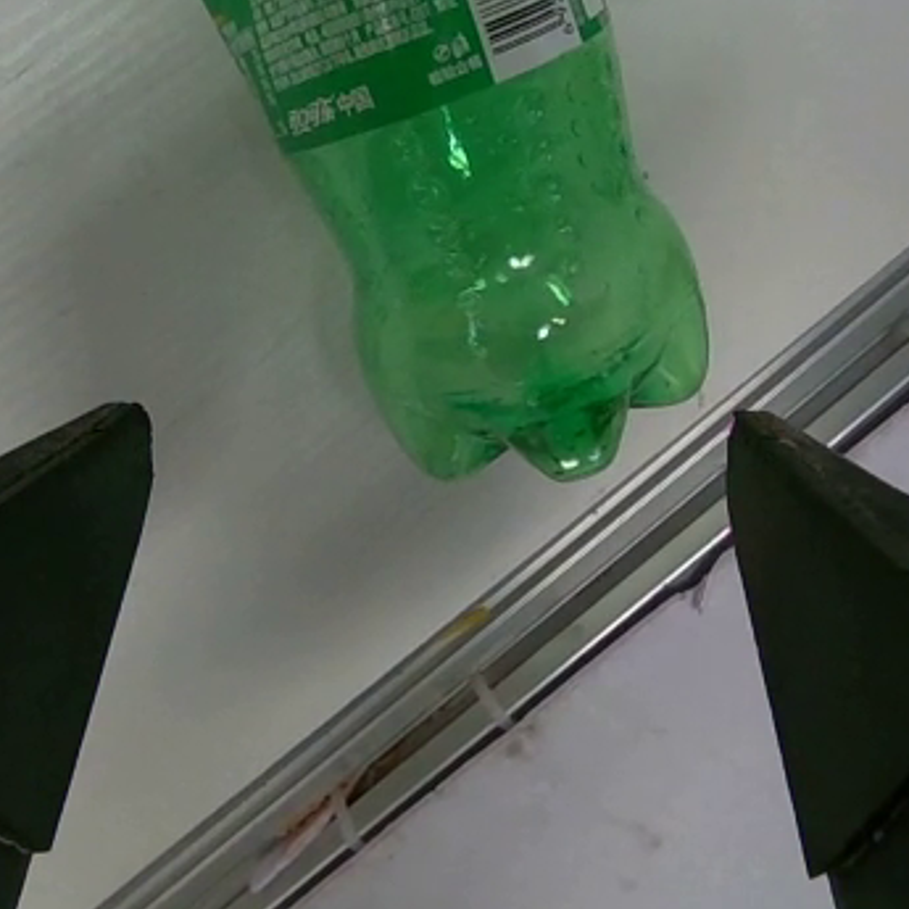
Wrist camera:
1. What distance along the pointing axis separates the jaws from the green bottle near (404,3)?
0.039 m
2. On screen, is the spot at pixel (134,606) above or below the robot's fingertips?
below
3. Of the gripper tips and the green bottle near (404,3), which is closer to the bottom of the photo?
the gripper tips
